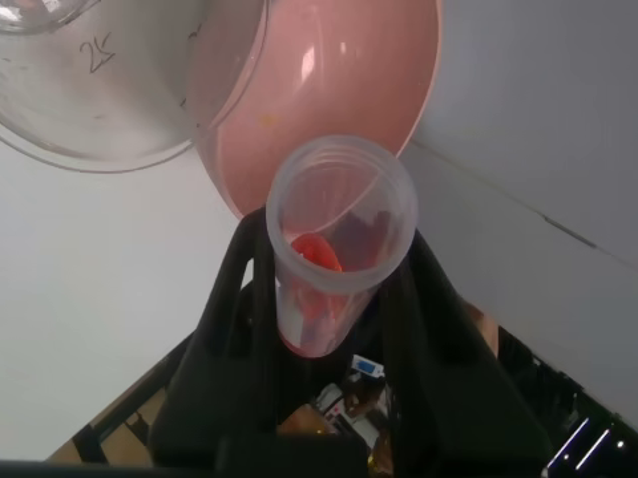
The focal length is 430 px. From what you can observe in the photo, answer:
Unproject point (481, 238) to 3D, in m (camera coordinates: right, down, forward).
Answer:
(0.180, -0.001, 0.493)

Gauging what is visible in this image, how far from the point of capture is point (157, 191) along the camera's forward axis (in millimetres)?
258

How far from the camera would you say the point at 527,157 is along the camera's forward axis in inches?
13.74

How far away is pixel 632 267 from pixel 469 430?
35.4 centimetres

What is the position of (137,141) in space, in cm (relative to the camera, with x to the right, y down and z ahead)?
(-9.9, -5.3, 22.9)

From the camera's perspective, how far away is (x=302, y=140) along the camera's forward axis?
0.939ft

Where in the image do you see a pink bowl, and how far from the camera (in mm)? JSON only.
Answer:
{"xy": [332, 81], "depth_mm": 275}

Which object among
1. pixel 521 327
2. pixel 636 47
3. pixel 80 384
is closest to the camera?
pixel 636 47

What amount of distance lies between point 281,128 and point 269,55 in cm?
4.9

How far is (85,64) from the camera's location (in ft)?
0.617

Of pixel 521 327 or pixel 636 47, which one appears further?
pixel 521 327

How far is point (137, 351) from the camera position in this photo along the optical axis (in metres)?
0.332

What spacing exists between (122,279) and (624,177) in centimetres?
33.7

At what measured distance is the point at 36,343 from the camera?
0.257 metres

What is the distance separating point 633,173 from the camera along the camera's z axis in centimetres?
28.7

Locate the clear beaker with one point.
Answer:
[80, 81]

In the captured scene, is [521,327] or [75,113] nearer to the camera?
[75,113]

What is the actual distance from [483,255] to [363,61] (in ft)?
1.080

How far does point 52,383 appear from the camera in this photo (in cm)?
28.8
